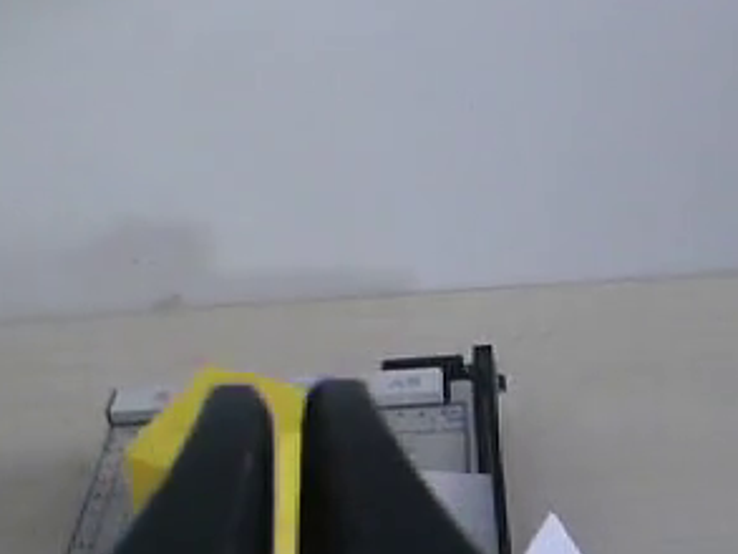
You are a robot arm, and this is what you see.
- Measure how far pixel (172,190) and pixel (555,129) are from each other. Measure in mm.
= 221
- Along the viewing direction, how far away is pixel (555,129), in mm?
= 676
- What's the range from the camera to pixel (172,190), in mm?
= 716
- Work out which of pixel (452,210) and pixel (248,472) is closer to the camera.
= pixel (248,472)
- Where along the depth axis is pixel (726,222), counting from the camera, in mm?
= 703
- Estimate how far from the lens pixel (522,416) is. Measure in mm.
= 649
